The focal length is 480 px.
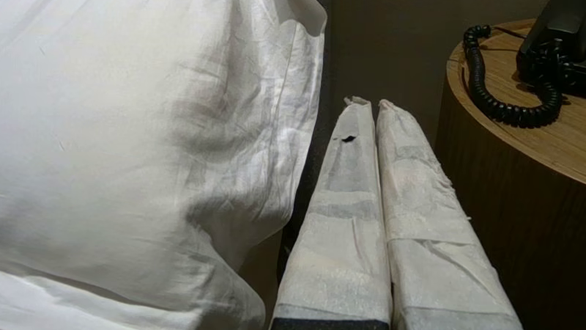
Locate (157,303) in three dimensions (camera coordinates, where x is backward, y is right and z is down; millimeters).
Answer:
(-287, -78, 80)

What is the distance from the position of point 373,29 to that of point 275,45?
1.140ft

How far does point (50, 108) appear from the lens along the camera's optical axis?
0.31 meters

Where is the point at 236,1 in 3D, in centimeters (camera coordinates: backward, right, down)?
(-42.8, -5.0, -14.8)

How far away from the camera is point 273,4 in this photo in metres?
0.45

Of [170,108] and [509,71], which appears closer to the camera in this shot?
[170,108]

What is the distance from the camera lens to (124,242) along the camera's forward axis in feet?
0.92

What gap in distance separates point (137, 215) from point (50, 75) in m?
0.12

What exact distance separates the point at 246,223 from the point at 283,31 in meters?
0.19

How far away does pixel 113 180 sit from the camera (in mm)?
289

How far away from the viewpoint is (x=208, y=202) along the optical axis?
1.023ft

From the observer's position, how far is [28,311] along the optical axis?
0.28 meters

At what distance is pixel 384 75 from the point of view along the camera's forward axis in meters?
0.79

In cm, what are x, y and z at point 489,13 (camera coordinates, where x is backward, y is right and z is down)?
(-70.0, 30.4, -23.4)

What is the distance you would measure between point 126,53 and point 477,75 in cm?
32.4

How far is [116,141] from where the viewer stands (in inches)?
11.82

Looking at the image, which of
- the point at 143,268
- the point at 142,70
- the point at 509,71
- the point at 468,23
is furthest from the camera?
the point at 468,23

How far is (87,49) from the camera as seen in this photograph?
1.126 ft

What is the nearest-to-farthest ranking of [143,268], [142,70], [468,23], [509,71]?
[143,268] → [142,70] → [509,71] → [468,23]

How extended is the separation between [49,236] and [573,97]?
18.08 inches

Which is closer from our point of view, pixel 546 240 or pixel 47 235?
pixel 47 235

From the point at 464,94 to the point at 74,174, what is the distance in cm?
34.3

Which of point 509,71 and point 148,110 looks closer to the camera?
point 148,110
